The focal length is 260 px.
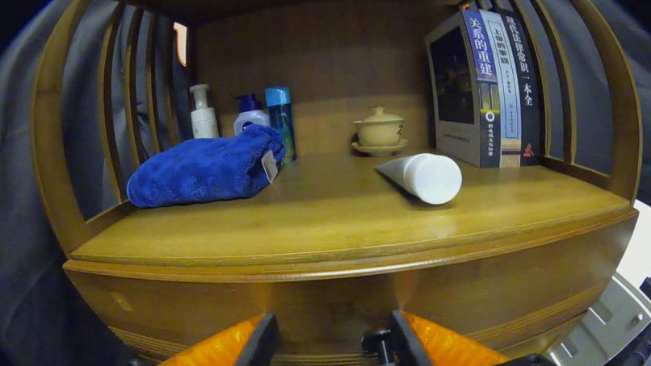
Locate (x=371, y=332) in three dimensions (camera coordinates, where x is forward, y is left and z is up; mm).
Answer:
(129, -26, -99)

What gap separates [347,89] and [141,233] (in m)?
0.41

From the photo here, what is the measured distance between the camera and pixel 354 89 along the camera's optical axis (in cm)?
45.7

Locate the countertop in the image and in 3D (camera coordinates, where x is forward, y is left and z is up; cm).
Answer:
(335, 223), at (17.0, -0.7, -3.0)

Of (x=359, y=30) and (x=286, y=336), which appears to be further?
(x=359, y=30)

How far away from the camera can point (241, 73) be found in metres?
0.44

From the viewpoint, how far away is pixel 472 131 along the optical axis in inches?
11.69

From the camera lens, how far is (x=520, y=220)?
138mm

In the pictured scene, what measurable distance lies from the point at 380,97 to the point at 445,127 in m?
0.14

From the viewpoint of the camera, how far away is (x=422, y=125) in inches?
18.63

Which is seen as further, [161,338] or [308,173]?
[308,173]

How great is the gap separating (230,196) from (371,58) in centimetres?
38.5

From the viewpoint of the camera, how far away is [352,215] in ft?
0.59

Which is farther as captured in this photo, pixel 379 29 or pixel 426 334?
pixel 379 29

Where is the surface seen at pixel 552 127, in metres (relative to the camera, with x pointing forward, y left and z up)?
(0.262, -0.314, 0.104)

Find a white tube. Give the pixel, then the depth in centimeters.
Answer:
(426,176), 17.3 centimeters

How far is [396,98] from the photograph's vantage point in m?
0.46

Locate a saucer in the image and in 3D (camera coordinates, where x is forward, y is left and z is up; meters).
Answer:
[379, 150], at (0.390, -0.080, 0.058)

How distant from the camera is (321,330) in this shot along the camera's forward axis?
129 millimetres

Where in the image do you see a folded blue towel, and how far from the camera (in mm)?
(202, 169), 235 mm

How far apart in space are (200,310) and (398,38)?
0.55m
